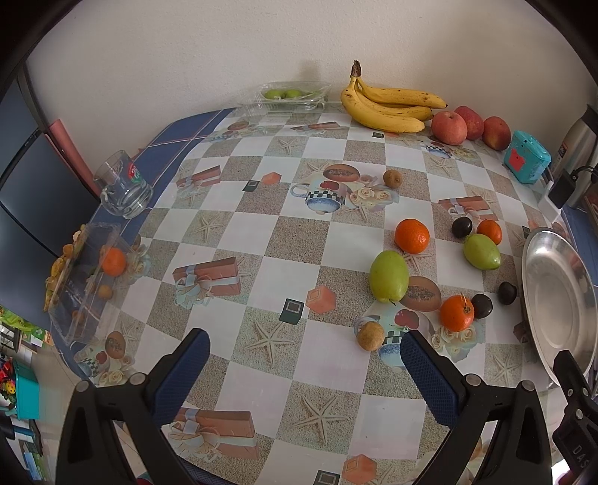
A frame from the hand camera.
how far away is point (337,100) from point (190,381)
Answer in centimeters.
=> Taking depth into account, point (190,381) and point (337,100) are 59.1 centimetres apart.
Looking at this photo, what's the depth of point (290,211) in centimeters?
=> Measured from the camera, point (290,211) is 29.1 centimetres away.
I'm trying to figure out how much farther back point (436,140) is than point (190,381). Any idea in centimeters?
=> The range offset of point (436,140) beyond point (190,381) is 26.5 centimetres.
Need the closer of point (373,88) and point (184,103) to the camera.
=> Of point (373,88) and point (184,103), the one in front from the camera's view is point (373,88).
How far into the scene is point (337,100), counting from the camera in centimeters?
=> In this image, the depth of point (337,100) is roughly 45.0 centimetres.
